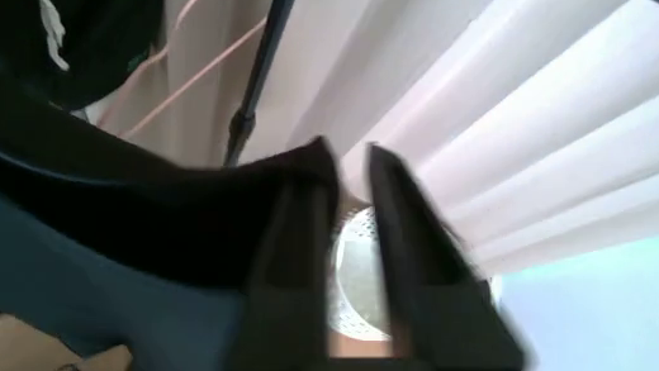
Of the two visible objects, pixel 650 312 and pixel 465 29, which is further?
pixel 650 312

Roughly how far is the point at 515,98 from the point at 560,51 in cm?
11.9

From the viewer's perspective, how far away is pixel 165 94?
0.86 m

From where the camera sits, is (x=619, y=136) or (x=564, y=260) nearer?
(x=619, y=136)

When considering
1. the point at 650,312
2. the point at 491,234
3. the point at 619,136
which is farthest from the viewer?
the point at 491,234

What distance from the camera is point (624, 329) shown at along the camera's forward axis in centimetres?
103.6

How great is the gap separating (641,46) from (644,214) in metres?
0.53

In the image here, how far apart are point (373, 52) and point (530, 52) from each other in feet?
0.84

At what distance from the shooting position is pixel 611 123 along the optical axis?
0.74m

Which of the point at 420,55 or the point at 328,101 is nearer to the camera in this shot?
the point at 420,55

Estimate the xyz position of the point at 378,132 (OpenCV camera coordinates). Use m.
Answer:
(0.106, -0.112, 0.876)

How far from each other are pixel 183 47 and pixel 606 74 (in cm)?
71.8

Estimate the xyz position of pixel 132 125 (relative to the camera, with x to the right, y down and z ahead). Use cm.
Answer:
(-49.7, -15.1, 102.9)

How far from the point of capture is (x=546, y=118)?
2.526 feet

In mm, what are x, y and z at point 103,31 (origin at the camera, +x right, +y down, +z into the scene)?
(-335, -229, 597)

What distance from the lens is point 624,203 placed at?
940mm

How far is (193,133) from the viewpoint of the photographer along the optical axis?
1.06 m

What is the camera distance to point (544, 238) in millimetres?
1171

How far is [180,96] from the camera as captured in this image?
881 mm

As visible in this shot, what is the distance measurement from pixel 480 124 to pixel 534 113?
0.312ft

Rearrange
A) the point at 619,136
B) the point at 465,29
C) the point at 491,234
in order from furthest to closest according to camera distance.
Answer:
the point at 491,234 > the point at 619,136 > the point at 465,29

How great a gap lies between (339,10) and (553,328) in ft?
3.58

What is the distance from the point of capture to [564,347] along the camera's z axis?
3.840 feet
